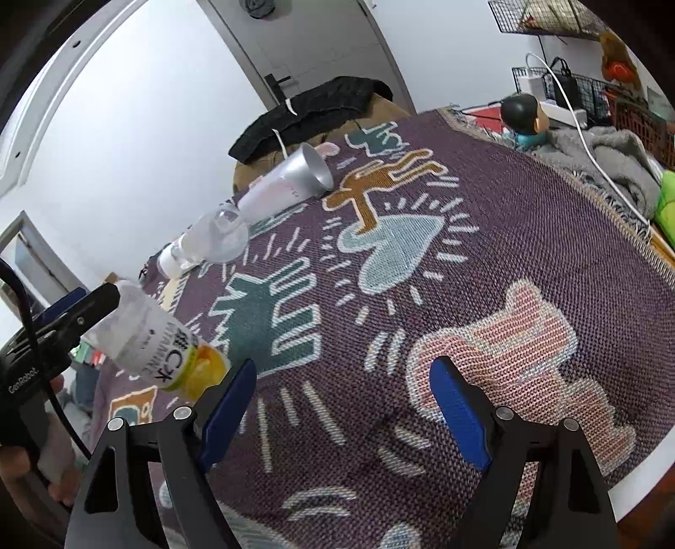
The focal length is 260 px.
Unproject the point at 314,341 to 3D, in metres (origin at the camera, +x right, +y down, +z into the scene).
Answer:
(-0.022, 0.041, 0.208)

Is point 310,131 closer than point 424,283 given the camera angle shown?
No

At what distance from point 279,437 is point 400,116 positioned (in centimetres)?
66.6

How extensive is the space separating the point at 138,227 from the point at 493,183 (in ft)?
7.840

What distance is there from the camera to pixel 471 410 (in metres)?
0.072

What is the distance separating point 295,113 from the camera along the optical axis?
1.997 feet

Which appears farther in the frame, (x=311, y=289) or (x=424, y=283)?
(x=311, y=289)

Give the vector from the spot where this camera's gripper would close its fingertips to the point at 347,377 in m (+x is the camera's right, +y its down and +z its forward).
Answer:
(0.003, 0.024, 0.045)

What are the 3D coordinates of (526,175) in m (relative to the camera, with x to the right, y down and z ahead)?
(0.205, -0.127, 0.215)

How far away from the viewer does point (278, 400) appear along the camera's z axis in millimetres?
183

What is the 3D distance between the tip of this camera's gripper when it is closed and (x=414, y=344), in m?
0.060

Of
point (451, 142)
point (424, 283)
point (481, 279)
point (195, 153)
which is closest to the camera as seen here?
point (481, 279)

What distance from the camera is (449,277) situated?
0.618ft

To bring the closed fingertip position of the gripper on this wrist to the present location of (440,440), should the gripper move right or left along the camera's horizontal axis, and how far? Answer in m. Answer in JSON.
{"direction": "right", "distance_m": 0.055}

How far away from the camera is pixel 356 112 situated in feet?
1.751

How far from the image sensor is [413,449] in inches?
4.90

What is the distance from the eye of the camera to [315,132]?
2.065 ft

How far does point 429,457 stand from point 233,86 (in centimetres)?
188.9

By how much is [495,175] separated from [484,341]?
21.3 cm

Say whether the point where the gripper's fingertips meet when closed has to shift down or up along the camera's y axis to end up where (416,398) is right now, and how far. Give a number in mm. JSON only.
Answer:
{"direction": "down", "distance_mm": 29}

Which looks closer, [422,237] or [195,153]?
[422,237]

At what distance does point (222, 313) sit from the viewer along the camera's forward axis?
297 millimetres

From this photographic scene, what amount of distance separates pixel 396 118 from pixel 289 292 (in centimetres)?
52.3

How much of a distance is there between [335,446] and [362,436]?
19 millimetres

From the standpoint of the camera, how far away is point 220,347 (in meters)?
0.257

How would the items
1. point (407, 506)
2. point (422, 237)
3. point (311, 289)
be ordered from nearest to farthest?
point (407, 506) → point (422, 237) → point (311, 289)

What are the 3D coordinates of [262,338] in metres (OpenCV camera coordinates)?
(-0.075, 0.045, 0.238)
